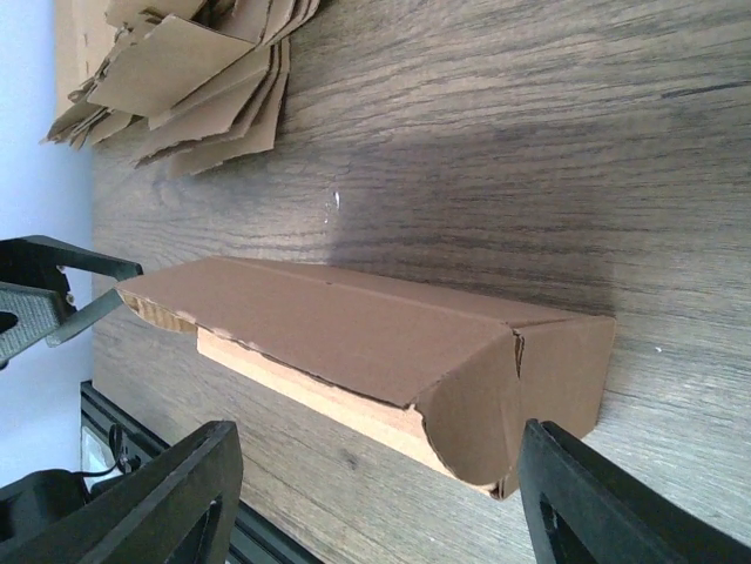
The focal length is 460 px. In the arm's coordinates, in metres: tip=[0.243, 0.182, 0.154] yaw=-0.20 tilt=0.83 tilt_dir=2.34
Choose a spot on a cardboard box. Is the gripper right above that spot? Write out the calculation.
Cardboard box: pixel (439, 373)
Going straight down, the gripper lands at: (401, 439)
Offset right in the image ≈ 0.003 m
Offset up in the image ≈ 0.014 m
Image right, in the arm's axes = (cos(yaw), sin(yaw)) = (cos(-0.20), sin(-0.20)) = (0.980, -0.199)
Image up, in the arm's axes = (-sin(yaw), cos(yaw)) = (0.199, 0.980)
Move = offset right × image right + offset up × image up = 0.003 × (0.980, -0.199) + 0.014 × (0.199, 0.980) = (0.006, 0.013) m
Target = tip + move = (0.243, 0.182) + (0.006, 0.013) = (0.249, 0.195) m
Length of the move = √(0.006² + 0.013²) = 0.014 m
Lined up (within 0.02 m)? 0.014 < 0.02, so yes
